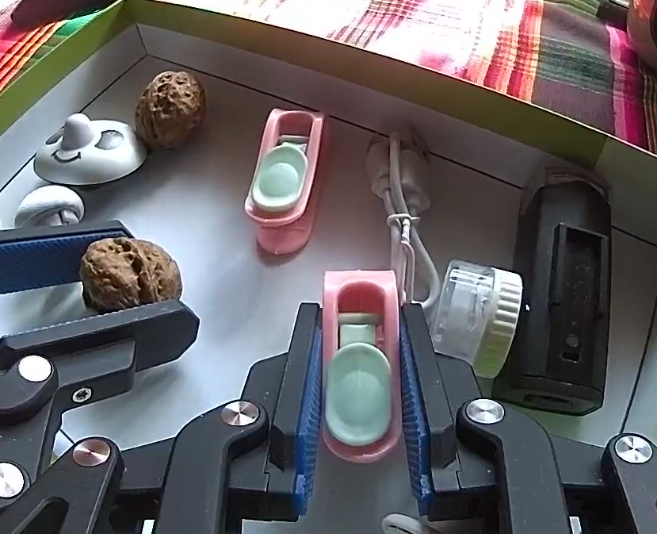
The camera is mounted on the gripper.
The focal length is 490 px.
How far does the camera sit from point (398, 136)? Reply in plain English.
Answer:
Point (398, 136) appears at a camera distance of 15.1 centimeters.
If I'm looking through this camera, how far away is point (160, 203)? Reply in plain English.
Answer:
Looking through the camera, point (160, 203) is about 16.2 centimeters away.
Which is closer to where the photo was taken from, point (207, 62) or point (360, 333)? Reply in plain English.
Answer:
In this photo, of point (207, 62) and point (360, 333), the one closer to the camera is point (360, 333).
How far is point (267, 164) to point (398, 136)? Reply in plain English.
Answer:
The straight-line distance between point (267, 164) and point (398, 136) is 4.4 centimeters.
